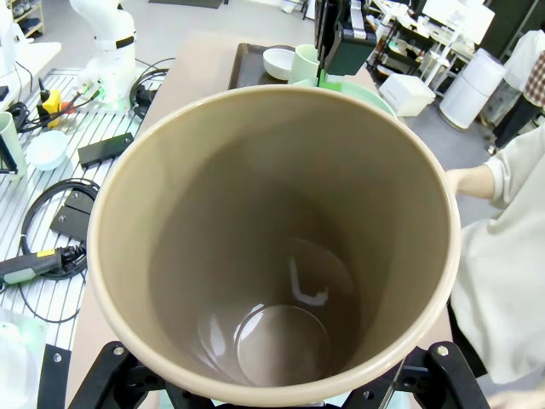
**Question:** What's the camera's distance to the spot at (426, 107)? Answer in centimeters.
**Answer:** 277

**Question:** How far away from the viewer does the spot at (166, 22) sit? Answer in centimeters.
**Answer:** 265

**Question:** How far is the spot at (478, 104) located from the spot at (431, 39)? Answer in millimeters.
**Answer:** 771

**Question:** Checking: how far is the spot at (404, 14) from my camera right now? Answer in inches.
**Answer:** 93

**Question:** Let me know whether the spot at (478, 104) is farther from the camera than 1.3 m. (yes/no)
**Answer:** yes

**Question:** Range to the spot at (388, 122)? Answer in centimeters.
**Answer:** 10

